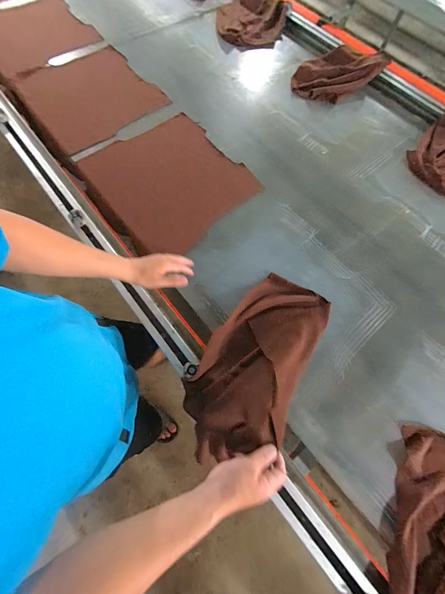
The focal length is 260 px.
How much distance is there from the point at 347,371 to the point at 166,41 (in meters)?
1.479

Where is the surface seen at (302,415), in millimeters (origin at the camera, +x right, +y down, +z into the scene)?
(178, 262, 608)

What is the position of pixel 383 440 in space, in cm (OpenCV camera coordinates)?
(34.7, 30.8, 59.7)

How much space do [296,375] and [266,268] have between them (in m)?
0.290

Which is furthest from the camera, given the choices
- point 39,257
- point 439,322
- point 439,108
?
point 439,108

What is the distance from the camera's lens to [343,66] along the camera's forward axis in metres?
1.026

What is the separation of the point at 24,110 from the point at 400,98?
1.443 metres

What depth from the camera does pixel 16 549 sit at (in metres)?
0.271

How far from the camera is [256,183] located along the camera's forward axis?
82.0 centimetres

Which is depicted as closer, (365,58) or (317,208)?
(317,208)

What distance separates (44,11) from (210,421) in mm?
1818

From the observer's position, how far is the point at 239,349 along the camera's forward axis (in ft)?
2.087

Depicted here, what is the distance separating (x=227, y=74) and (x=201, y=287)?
97.5 cm

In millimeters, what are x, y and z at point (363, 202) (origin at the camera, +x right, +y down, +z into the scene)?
(434, -294, 820)

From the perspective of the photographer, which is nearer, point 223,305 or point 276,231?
point 223,305

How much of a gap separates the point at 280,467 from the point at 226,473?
94mm

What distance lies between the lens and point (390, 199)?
0.841m

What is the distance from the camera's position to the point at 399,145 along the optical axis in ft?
3.077

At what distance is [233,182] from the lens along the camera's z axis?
2.727 feet

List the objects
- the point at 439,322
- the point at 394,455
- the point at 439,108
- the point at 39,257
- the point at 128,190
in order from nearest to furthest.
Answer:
1. the point at 39,257
2. the point at 394,455
3. the point at 439,322
4. the point at 128,190
5. the point at 439,108

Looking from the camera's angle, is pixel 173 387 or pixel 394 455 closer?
pixel 394 455

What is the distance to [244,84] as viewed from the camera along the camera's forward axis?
1.031m

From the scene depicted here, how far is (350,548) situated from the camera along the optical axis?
521 millimetres
